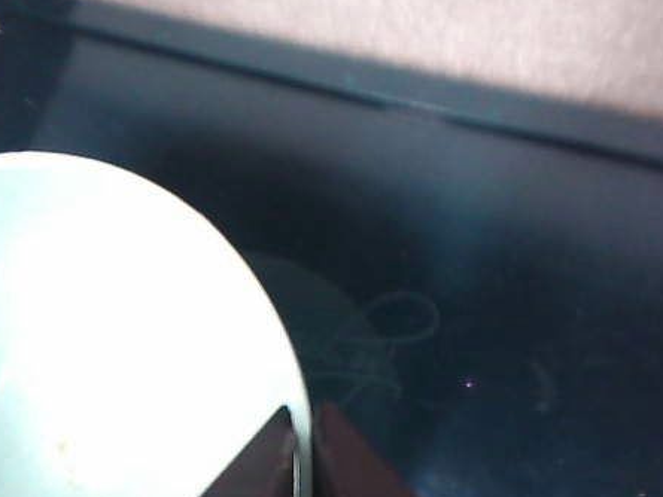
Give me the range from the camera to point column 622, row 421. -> About 0.156m.
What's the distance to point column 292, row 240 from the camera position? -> About 0.179m.
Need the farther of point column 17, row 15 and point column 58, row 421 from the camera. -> Point column 17, row 15.
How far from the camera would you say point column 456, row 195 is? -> About 0.172m.
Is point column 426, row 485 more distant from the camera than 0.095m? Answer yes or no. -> Yes.
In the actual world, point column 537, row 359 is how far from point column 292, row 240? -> About 0.068m.
